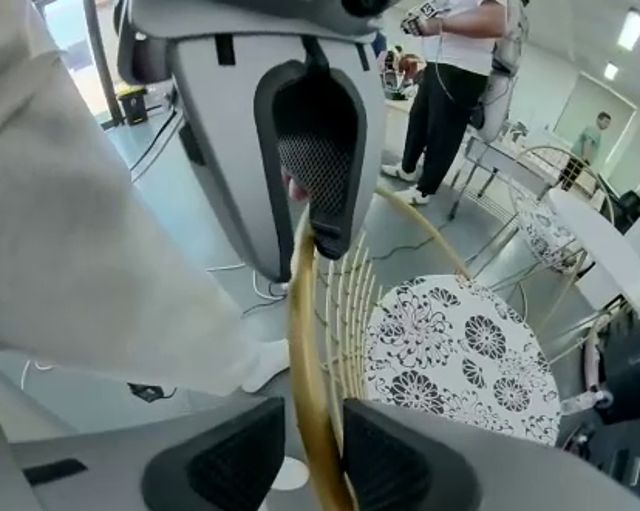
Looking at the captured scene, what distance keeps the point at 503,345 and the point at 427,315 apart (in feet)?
0.567

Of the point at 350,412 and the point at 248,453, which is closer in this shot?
the point at 248,453

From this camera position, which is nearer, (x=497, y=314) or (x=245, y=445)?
(x=245, y=445)

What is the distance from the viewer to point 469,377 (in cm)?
33.8

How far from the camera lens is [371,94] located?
11.5 cm

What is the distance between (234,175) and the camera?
0.079 m

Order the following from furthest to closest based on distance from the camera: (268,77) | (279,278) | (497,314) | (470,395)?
(497,314) → (470,395) → (279,278) → (268,77)

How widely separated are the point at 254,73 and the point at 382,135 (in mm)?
81

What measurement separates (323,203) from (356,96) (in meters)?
0.059

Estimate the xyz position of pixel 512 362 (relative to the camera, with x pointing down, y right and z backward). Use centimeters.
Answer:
(19.6, 37.8, -34.9)

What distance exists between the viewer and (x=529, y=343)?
363 millimetres

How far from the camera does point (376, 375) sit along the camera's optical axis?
1.075 ft

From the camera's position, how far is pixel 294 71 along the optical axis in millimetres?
84

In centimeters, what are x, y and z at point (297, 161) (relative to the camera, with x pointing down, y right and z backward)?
(-6.0, -1.4, -14.5)

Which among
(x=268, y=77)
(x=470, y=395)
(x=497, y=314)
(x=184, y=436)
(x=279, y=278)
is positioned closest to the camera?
(x=184, y=436)

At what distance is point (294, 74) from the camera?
8.5cm

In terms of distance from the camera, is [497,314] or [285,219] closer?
[285,219]

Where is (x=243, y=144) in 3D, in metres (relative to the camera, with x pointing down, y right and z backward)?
(-0.039, -0.026, -0.078)

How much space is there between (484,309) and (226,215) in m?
0.514

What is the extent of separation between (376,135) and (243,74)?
7.9 centimetres

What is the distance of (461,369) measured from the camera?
34.8cm

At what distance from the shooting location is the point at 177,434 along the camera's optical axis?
0.056 meters

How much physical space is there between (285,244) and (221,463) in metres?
0.086
